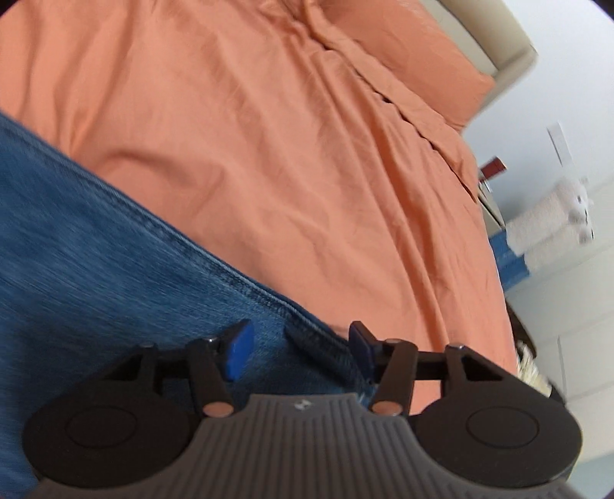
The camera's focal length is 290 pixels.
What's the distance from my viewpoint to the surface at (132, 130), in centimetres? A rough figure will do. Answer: I'd say 17 cm.
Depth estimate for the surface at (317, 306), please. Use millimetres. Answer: Approximately 207 mm.
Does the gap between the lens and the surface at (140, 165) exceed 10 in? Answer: no
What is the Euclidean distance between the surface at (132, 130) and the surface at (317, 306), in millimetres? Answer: Just about 191 mm.
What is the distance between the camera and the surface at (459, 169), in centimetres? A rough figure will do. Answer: It's about 64 cm away.
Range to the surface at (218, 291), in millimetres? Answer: That's 166 mm.
